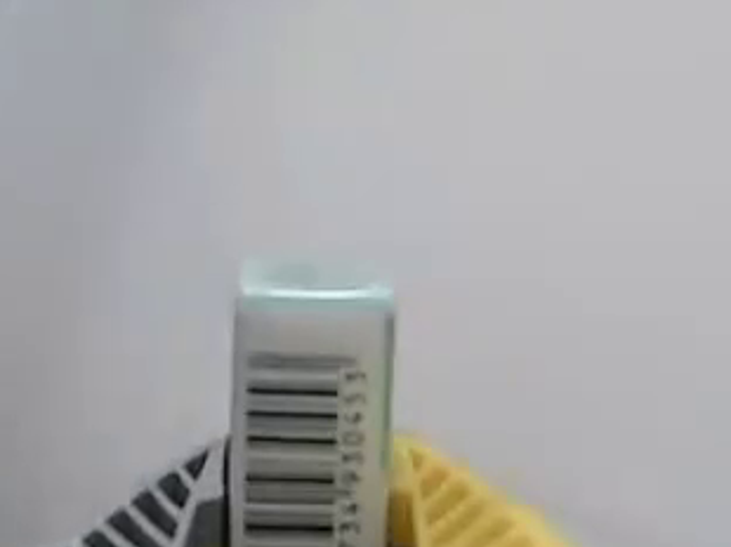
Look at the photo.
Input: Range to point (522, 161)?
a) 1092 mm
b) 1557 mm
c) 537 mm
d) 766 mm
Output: a
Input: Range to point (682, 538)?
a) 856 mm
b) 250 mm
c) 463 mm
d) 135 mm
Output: a
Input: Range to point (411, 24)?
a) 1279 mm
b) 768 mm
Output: a
